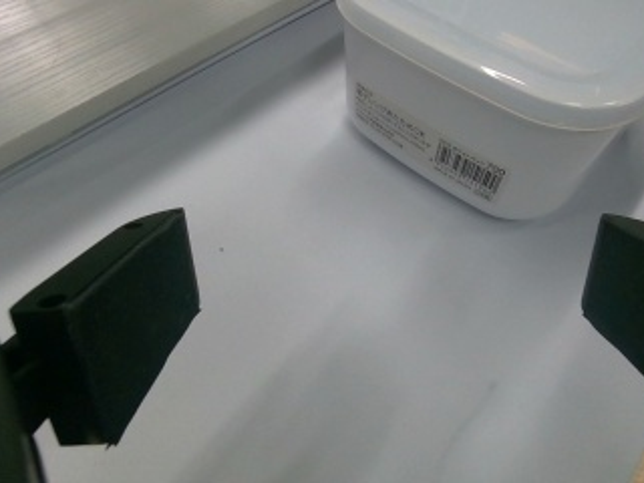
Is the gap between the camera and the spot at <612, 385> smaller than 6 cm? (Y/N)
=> N
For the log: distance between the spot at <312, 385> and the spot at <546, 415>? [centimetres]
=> approx. 7.4 cm
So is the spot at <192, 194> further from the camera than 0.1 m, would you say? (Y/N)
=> Y
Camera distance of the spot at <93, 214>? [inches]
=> approx. 7.0 in
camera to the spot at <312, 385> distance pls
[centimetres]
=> approx. 13.8 cm
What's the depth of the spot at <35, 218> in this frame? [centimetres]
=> approx. 17.8 cm
